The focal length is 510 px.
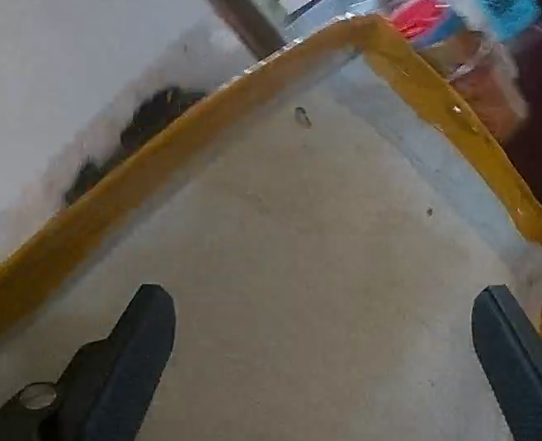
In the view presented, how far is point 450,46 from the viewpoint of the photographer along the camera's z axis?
1.217 ft

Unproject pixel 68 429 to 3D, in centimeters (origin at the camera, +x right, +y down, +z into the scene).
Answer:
(-3.3, 3.4, 7.2)

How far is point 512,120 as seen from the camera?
38.3 cm

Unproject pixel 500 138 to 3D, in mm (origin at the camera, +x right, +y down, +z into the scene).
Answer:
(193, -66, 394)

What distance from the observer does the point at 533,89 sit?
438mm

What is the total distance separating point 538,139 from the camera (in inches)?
15.07

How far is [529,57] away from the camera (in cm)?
47.5

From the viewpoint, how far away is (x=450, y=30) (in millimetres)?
369

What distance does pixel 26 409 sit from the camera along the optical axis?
0.07 metres

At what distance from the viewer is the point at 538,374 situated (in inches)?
3.09

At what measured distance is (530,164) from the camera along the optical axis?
0.37 m
